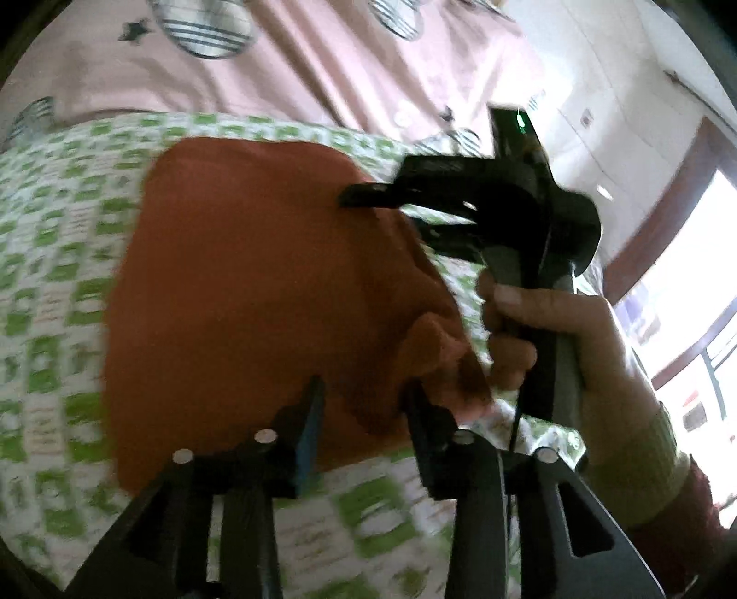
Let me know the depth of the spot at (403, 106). Roughly 41.4 cm.
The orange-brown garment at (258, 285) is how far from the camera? Looks like 16.1 cm.
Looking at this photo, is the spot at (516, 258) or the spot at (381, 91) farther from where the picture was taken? I'd go with the spot at (381, 91).
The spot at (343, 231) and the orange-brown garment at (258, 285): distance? My estimate is 7.4 cm.
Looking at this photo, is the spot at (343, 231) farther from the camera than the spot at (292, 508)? yes
